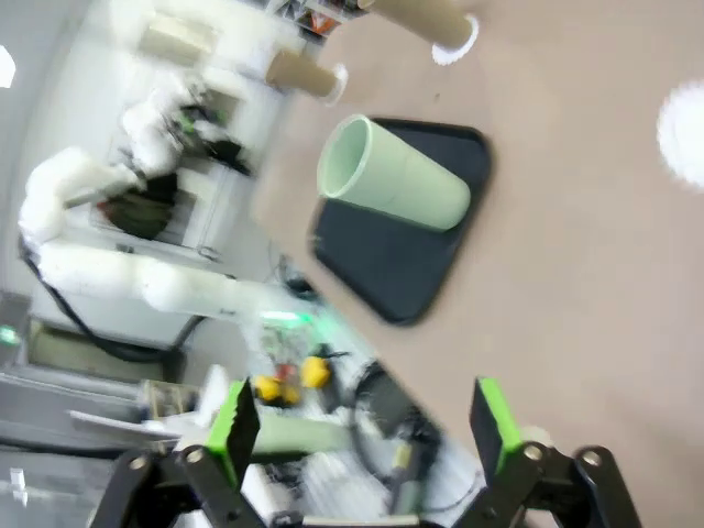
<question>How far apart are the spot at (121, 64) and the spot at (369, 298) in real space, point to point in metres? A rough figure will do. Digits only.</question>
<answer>4.3</answer>
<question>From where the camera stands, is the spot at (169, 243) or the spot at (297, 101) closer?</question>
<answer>spot at (297, 101)</answer>
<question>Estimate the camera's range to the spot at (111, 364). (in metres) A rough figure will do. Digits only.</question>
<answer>4.4</answer>
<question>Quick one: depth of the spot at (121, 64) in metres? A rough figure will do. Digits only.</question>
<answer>3.3</answer>
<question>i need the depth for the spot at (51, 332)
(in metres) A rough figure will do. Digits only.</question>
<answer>4.2</answer>
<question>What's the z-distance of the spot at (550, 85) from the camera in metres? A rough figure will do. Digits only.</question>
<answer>0.4</answer>
